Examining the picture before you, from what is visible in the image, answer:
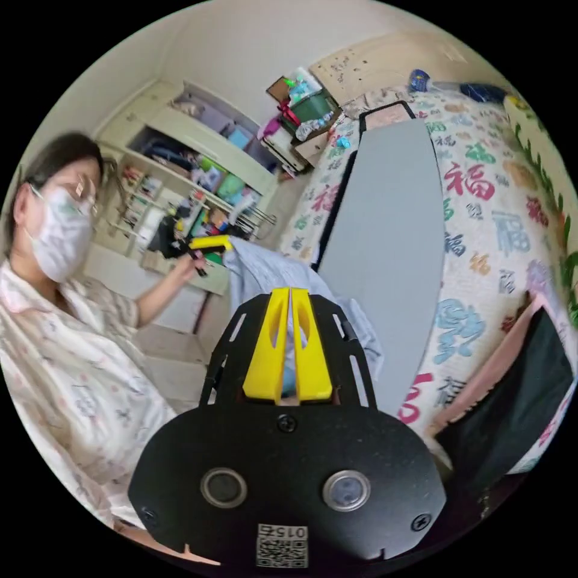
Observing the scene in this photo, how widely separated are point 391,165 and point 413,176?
168mm

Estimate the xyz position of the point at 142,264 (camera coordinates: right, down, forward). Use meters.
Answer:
(-1.997, -0.381, 1.752)

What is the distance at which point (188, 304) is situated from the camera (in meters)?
2.725

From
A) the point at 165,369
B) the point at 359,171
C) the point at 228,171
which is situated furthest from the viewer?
the point at 228,171

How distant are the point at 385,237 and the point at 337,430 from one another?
0.672 metres

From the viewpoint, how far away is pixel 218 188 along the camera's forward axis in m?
2.199

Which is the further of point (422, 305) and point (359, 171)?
point (359, 171)

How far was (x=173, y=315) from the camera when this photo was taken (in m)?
2.572

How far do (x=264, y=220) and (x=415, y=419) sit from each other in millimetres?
2848

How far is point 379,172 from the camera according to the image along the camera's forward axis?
2.217ft

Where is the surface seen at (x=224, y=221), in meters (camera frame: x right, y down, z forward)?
(-1.003, -1.082, 2.340)

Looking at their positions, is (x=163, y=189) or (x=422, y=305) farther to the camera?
(x=163, y=189)

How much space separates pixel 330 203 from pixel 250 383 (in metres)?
0.984

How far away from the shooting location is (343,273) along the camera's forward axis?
0.631m

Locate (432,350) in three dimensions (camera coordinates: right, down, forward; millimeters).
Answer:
(399, 162, 357)

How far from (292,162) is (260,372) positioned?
2.912 m

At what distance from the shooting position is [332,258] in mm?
694

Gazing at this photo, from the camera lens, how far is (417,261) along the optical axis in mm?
456

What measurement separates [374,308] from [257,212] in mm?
2634

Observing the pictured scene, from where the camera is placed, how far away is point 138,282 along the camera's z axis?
2.007 metres

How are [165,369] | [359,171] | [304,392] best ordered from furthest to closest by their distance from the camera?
[165,369] → [359,171] → [304,392]

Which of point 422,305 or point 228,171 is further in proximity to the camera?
point 228,171

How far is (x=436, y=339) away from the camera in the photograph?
1.169ft
